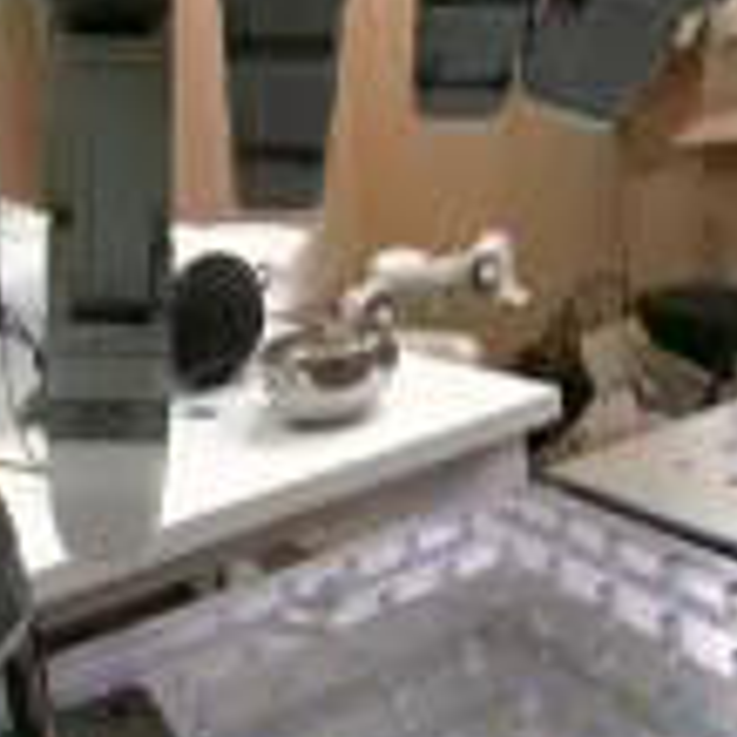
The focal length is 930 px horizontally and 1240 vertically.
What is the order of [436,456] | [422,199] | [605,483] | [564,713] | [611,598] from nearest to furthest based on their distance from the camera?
[564,713]
[611,598]
[605,483]
[436,456]
[422,199]

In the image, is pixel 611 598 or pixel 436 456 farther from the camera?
pixel 436 456

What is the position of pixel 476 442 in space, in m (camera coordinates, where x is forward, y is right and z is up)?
(0.722, 0.080, -0.043)

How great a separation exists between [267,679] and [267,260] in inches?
33.42

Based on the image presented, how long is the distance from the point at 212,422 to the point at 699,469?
0.51m

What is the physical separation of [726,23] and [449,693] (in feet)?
10.08

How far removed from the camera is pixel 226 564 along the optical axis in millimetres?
647

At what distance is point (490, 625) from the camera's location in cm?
29.0

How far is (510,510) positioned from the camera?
0.36m

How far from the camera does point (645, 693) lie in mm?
249

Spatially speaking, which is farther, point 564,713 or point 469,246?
point 469,246

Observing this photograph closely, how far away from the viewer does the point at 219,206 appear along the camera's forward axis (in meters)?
2.53

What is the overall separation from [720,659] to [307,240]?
0.94 meters

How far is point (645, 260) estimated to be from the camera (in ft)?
10.95

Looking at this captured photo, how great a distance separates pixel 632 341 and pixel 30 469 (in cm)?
211.9

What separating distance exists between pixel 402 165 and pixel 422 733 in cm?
272.2

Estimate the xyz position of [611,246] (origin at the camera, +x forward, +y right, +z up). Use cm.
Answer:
(337.8, 82.2, 30.9)

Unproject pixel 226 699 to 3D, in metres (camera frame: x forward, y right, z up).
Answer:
(0.267, -0.042, -0.074)

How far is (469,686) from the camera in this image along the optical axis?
0.855 feet

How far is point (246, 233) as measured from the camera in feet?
3.76

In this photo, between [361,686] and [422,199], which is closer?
[361,686]

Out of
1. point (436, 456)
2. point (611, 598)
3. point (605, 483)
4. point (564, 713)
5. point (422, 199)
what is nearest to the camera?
point (564, 713)

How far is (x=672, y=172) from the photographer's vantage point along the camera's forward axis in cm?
318.4
